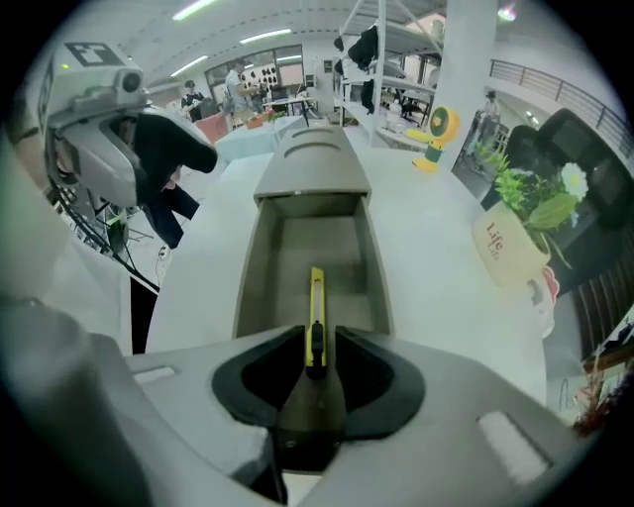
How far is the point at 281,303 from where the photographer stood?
14.1 centimetres

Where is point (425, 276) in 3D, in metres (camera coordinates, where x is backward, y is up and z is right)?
(-0.151, -0.027, 0.125)

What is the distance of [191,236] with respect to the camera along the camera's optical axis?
21.4 centimetres

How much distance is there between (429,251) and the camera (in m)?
0.17

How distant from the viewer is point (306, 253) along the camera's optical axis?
0.548 ft

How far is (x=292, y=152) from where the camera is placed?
0.19m

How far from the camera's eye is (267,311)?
13.4cm

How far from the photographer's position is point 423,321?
0.12 m

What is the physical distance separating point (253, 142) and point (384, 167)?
108.5 centimetres

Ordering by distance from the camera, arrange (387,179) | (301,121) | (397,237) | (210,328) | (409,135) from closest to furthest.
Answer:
(210,328), (397,237), (387,179), (409,135), (301,121)

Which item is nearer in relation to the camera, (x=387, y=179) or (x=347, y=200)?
(x=347, y=200)

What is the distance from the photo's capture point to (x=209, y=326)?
0.448ft

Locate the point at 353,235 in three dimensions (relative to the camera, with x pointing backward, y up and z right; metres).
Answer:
(-0.176, 0.022, 0.043)

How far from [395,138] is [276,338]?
1082 mm

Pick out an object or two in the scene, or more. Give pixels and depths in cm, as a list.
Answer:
- slim yellow utility knife [315, 308]: 12.8 cm

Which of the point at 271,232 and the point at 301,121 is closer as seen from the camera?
the point at 271,232

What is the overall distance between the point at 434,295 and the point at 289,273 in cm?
16.1

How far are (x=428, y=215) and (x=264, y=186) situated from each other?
24.1 cm
